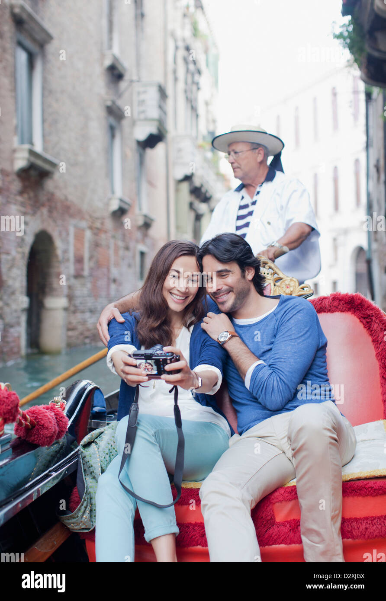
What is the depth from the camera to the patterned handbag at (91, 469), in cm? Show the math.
Edge pixels: (111, 422), (77, 533)
Actual span across the line of sight ≈ 38.7 cm
Span in the image = sqrt((111 - 77)^2 + (533 - 422)^2) = 116 px
Focal length ≈ 560 px
Depth = focal length * actual span / span in the image = 560 * 38.7 / 116 = 186.8 cm
